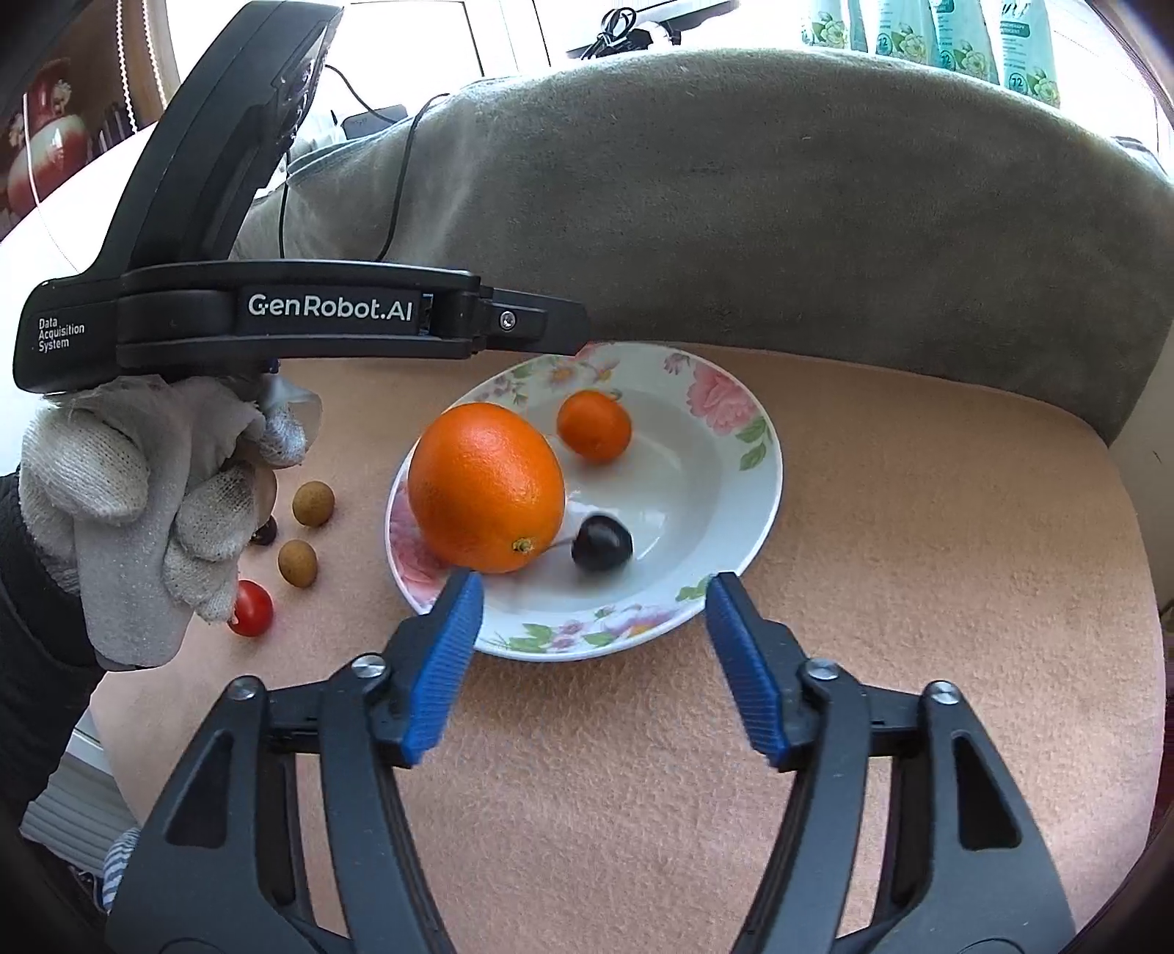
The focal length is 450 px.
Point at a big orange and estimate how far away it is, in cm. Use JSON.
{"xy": [486, 494], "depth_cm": 15.9}
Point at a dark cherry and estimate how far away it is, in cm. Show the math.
Pixel: (601, 548)
Endpoints: (578, 533), (628, 559)
Size in the image = sqrt((628 - 578)^2 + (559 - 533)^2) = 56 px
Physical size: about 2.2 cm
Distance = focal length * physical size / size in the image = 450 * 2.2 / 56 = 17.7 cm
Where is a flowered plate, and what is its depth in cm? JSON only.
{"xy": [695, 488], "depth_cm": 19.5}
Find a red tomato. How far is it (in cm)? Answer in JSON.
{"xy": [254, 607], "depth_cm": 18.9}
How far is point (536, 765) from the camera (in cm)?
13.4
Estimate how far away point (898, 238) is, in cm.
16.1
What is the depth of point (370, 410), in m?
0.321
